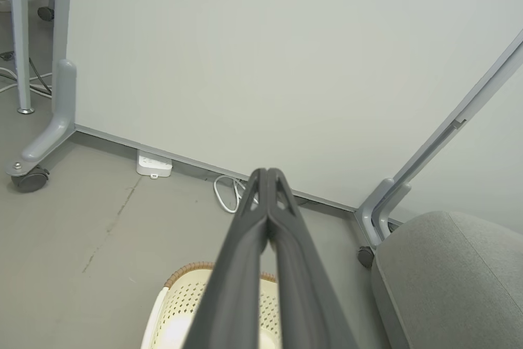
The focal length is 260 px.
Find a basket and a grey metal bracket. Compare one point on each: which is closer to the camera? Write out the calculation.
Basket: at (171, 317), depth ≈ 46.0 cm
Grey metal bracket: at (59, 130), depth ≈ 62.2 cm
Compare the depths: 46.0 < 62.2
Closer to the camera: basket
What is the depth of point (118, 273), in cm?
50.6
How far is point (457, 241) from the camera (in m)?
0.528
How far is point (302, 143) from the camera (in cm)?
74.4
